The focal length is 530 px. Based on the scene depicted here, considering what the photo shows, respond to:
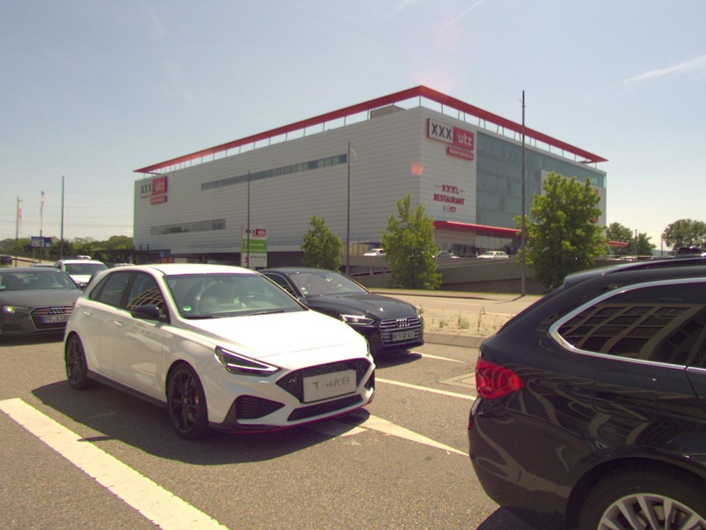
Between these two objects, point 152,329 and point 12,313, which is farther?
point 12,313

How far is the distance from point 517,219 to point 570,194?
12.4 feet

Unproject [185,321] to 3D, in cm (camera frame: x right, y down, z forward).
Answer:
(-146, 48, 483)

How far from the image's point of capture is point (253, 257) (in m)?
57.0

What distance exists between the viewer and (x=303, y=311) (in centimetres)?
562

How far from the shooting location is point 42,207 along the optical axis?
253ft

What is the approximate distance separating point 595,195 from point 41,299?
3009cm

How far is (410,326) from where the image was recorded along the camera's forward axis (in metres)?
7.80

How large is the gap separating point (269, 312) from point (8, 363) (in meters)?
5.31

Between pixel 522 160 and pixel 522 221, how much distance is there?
3.43m

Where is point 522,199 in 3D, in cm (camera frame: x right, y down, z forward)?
(977, -366, 2990)

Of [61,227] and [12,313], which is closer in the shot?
[12,313]

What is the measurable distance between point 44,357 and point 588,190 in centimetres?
3122

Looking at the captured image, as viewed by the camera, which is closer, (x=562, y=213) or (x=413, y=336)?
(x=413, y=336)

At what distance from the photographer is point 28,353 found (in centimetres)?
937

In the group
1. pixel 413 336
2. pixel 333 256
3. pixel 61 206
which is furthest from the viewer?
pixel 61 206

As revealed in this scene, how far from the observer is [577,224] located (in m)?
32.8

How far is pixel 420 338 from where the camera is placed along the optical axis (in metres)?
7.83

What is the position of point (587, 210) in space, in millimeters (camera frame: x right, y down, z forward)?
(14638, -3309, 32082)

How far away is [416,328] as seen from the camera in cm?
787

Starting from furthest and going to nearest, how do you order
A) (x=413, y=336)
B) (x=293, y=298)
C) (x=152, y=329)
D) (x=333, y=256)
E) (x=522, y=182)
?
(x=333, y=256) > (x=522, y=182) > (x=413, y=336) > (x=293, y=298) > (x=152, y=329)

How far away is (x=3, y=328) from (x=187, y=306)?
704 centimetres

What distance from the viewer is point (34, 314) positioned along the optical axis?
407 inches
